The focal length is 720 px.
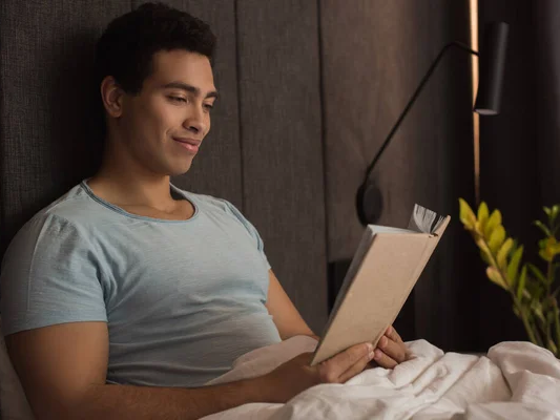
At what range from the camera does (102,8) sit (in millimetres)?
1491

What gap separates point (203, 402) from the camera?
3.77 feet

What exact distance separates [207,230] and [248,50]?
595 millimetres

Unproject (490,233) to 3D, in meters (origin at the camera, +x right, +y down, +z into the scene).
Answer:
(0.69, 0.08, 2.37)

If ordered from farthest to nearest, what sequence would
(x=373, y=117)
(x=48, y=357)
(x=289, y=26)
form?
(x=373, y=117), (x=289, y=26), (x=48, y=357)

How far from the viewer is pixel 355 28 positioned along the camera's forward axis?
2.27 meters

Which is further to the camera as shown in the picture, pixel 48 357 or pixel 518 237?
pixel 518 237

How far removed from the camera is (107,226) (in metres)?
1.28

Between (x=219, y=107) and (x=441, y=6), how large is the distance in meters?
1.34

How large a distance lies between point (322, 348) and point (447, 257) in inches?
69.5

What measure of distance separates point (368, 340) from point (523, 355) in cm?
25

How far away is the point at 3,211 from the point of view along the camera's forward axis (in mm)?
1291

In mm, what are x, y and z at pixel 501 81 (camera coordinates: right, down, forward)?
(644, -374, 2105)

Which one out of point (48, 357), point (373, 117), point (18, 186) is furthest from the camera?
point (373, 117)

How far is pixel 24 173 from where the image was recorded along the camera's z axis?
1.32 m

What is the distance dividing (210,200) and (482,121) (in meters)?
1.50

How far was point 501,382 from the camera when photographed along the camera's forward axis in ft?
3.75

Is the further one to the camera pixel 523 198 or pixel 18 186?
pixel 523 198

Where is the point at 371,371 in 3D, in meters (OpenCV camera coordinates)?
(0.14, 0.25, 1.10)

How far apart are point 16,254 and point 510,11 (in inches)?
82.9

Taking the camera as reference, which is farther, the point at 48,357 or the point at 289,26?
the point at 289,26

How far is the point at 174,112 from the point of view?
1423 millimetres

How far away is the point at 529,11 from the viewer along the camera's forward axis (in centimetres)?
262
